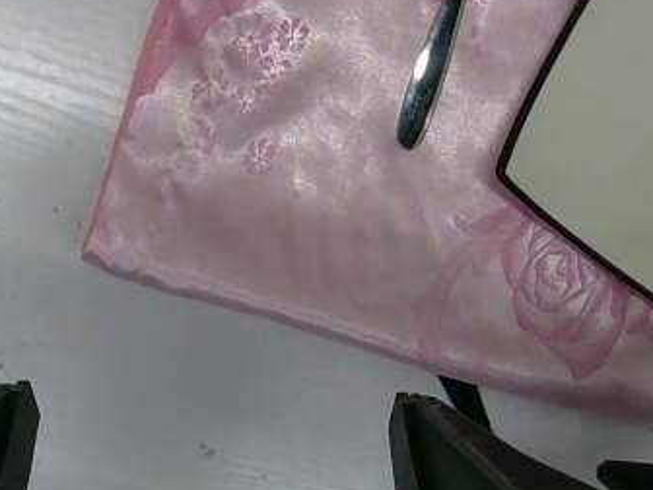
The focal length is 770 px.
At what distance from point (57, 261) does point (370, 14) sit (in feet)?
0.568

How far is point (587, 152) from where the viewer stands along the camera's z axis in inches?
15.40

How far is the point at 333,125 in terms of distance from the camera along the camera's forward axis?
349mm

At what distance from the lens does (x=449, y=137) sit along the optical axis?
14.47 inches

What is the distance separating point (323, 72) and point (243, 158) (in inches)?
2.01

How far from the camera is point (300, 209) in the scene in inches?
13.67

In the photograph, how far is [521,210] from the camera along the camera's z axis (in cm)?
38.6

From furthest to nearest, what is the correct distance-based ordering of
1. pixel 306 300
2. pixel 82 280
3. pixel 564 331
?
pixel 564 331
pixel 306 300
pixel 82 280

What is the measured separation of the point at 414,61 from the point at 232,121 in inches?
3.44

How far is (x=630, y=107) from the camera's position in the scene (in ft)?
1.293

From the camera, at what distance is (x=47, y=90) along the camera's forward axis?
0.312 m

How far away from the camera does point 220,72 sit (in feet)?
1.079

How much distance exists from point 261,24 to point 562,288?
0.197m

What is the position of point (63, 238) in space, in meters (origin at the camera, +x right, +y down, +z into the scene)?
(-0.114, -0.003, 0.321)

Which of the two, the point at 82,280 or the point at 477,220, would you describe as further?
the point at 477,220

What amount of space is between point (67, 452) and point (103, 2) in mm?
196

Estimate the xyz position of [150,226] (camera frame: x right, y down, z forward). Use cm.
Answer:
(-7.5, -0.8, 32.3)

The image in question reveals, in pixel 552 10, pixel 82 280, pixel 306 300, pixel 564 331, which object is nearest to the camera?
pixel 82 280

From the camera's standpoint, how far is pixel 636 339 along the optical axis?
0.414 m

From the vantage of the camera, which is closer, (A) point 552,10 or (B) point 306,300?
(B) point 306,300

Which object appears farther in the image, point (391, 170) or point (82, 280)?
point (391, 170)

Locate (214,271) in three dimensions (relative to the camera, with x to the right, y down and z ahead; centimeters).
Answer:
(-4.9, 1.2, 33.4)

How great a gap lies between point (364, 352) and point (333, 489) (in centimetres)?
7.2
